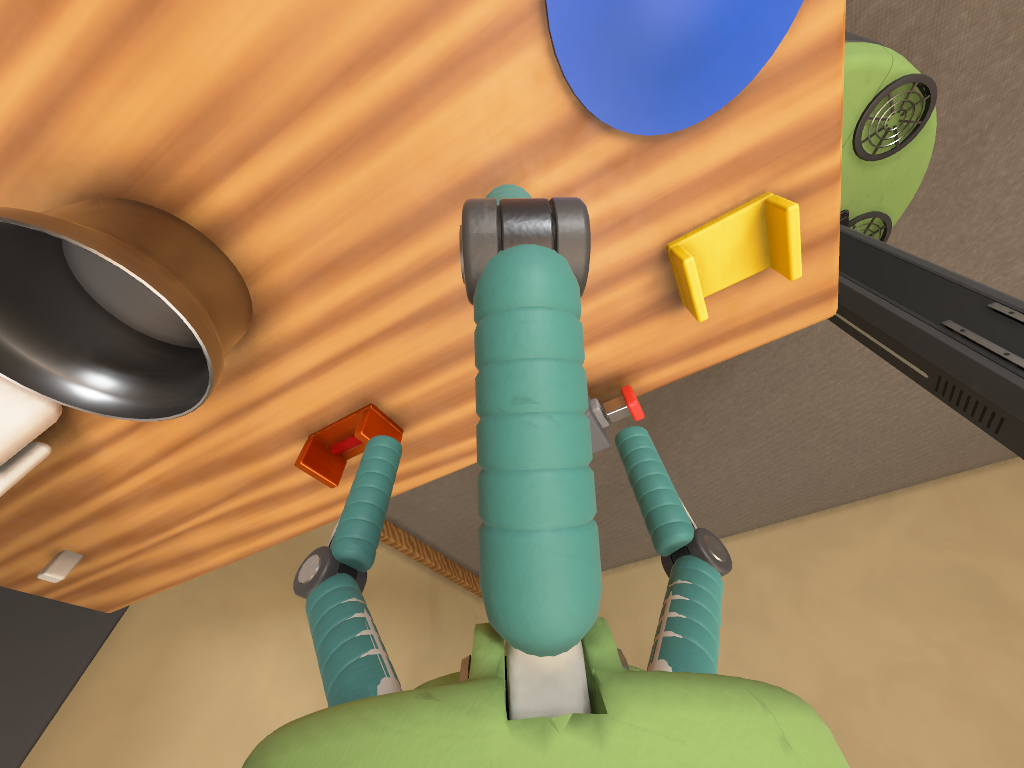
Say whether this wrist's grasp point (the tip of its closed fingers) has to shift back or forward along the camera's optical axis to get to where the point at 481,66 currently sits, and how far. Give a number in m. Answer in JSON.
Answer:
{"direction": "forward", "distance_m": 0.119}

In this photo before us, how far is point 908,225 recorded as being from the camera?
3.551 ft

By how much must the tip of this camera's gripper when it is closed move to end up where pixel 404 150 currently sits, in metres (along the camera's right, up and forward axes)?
(-0.081, 0.179, 0.148)

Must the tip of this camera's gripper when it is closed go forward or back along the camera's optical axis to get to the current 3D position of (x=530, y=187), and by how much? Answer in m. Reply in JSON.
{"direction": "forward", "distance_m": 0.169}

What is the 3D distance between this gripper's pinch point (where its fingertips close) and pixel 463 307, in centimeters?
25.3

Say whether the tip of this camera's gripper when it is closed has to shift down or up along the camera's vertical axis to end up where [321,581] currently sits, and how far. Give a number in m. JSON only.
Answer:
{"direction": "down", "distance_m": 0.055}

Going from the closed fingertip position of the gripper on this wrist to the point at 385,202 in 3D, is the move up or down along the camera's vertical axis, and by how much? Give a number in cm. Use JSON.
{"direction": "up", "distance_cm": 15.1}

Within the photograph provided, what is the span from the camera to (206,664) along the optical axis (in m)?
1.144

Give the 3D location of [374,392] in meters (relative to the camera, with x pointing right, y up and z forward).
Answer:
(-0.164, -0.010, 0.434)

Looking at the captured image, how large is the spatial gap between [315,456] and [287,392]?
87mm

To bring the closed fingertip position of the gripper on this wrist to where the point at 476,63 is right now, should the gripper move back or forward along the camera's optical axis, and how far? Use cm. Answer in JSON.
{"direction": "forward", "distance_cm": 11.8}

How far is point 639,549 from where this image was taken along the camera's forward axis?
7.747 ft

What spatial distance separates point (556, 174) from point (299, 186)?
206mm

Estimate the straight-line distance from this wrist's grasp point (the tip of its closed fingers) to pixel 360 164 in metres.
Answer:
0.257

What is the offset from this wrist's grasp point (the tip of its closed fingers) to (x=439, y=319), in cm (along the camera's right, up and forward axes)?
(-7.4, 6.6, 24.4)

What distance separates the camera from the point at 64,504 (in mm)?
545

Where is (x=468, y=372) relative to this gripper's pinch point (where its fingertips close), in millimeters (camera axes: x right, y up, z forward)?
(-49, 13, 290)

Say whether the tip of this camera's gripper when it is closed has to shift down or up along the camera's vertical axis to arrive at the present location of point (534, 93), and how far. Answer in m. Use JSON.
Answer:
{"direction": "up", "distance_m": 0.208}

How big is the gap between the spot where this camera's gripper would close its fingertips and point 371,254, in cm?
26.2

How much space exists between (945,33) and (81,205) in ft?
5.027
